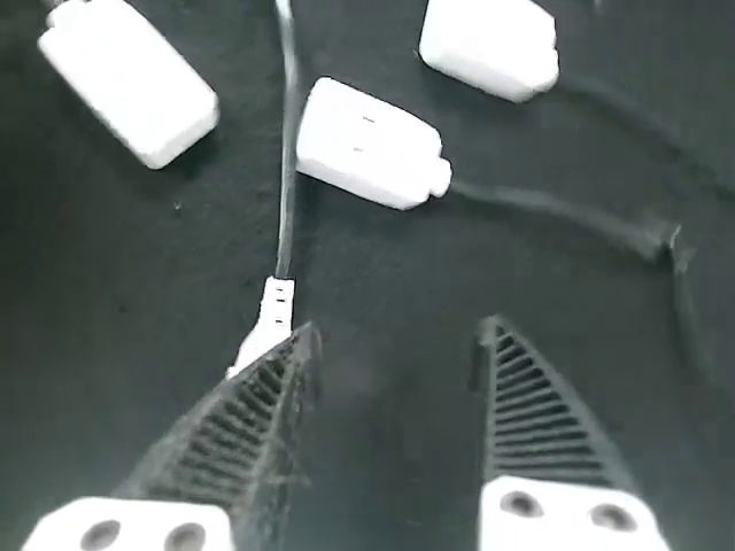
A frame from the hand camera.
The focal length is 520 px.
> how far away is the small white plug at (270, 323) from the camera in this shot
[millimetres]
I'd estimate 183 mm.
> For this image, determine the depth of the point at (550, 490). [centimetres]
Roughly 7.5 cm.
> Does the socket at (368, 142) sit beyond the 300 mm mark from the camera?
No.
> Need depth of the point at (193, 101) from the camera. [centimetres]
Roughly 16.8 cm.
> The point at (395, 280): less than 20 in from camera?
Yes.
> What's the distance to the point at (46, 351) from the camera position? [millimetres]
It's about 168 mm away.
